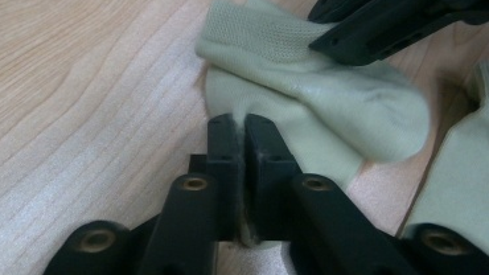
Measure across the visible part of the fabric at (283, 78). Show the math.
Actual span ≈ 8.4 cm
Opposite edges: (203, 31), (412, 154)
Span in pixels = √((412 − 203)² + (154 − 31)²) = 243 px
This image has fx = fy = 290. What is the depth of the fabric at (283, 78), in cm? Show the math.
Distance from the camera = focal length × actual span ÷ span in pixels = 290 × 8.4 ÷ 243 = 10.0 cm
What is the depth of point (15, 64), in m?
0.119
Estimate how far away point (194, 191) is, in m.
0.068
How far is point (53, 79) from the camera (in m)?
0.118
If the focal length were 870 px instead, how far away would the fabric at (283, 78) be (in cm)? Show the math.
Distance from the camera = focal length × actual span ÷ span in pixels = 870 × 8.4 ÷ 243 = 30.1 cm
